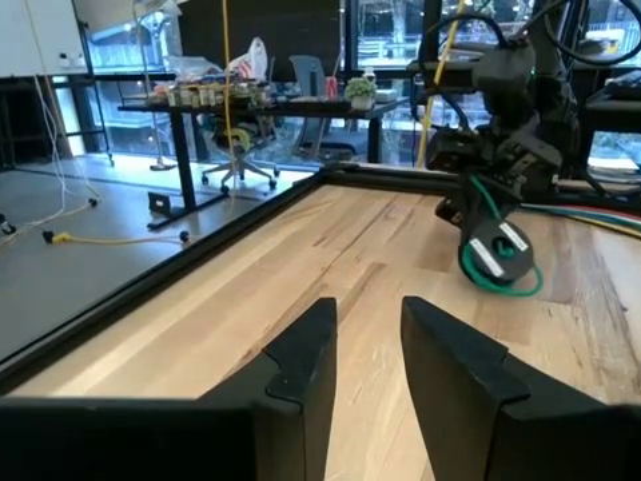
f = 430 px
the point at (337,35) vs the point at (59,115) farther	The point at (59,115).
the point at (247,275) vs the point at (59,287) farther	The point at (59,287).
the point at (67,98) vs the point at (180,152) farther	The point at (67,98).
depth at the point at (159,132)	4.4 m.
